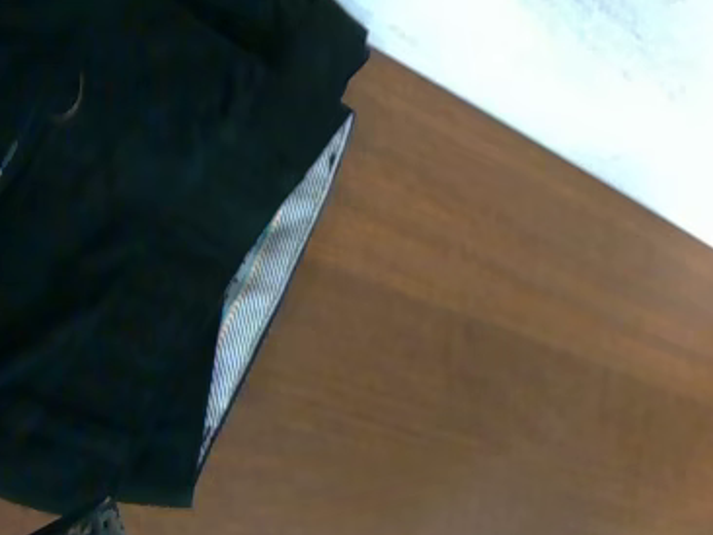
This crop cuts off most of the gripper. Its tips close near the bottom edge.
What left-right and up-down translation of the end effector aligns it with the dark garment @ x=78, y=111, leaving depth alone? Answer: left 16.7 centimeters; up 2.6 centimeters
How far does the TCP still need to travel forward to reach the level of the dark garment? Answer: 23.1 centimeters
